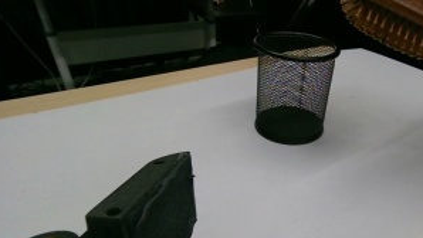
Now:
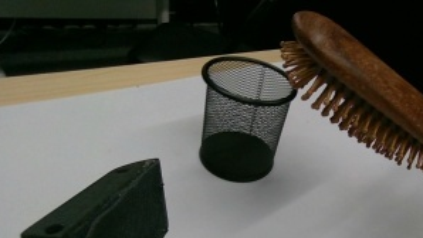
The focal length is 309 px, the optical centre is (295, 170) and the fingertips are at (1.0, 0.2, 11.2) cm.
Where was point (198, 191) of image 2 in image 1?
[255, 156]
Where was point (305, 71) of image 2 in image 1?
[353, 5]
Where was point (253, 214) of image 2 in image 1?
[307, 170]
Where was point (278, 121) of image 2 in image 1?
[326, 79]
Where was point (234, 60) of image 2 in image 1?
[281, 35]
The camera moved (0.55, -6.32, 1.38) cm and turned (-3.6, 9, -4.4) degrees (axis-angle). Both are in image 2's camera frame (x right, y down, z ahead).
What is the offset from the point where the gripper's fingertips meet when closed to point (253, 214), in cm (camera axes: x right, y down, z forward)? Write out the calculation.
Match in image 1: (307, 170)
Lens distortion: small
Corrected for the turn = (307, 170) rotated by (3.6, -9, 4.4) degrees = (259, 150)
Disparity in y = 150 - 214 = -64 px
Pixels from centre = 150 - 170 = -20 px
Depth = (focal length × move down - pixels from centre × move ahead) / disparity = (309 × (-6.32) - (-20) × 1.38) / (-64) = (-1952.88 - (-27.6)) / (-64) = -1925.28 / (-64) = 30.1 cm
Right of the camera = (x - centre x) × depth / focal length = (253 - 295) × 30.1 / 309 = -4.1 cm
Down from the camera = (y - centre y) × depth / focal length = (214 - 170) × 30.1 / 309 = 4.3 cm
Offset = (right, down, depth) - fingertips = (-4.1, 4.3, 30.1) - (1.0, 0.2, 11.2) = (-5.1, 4.1, 18.9) cm
Between the fingers? no
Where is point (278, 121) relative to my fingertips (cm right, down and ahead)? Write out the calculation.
Match in image 1: (326, 79)
Lens distortion: small
Corrected for the turn = (326, 79) rotated by (3.6, -9, 4.4) degrees = (285, 59)
Disparity in y = 59 - 121 = -62 px
Pixels from centre = 59 - 170 = -111 px
Depth = (focal length × move down - pixels from centre × move ahead) / disparity = (309 × (-6.32) - (-111) × 1.38) / (-62) = (-1952.88 - (-153.18)) / (-62) = -1799.7 / (-62) = 29.0 cm
Right of the camera = (x - centre x) × depth / focal length = (278 - 295) × 29.0 / 309 = -1.6 cm
Down from the camera = (y - centre y) × depth / focal length = (121 - 170) × 29.0 / 309 = -4.6 cm
Offset = (right, down, depth) - fingertips = (-1.6, -4.6, 29.0) - (1.0, 0.2, 11.2) = (-2.6, -4.8, 17.8) cm
Between the fingers? no
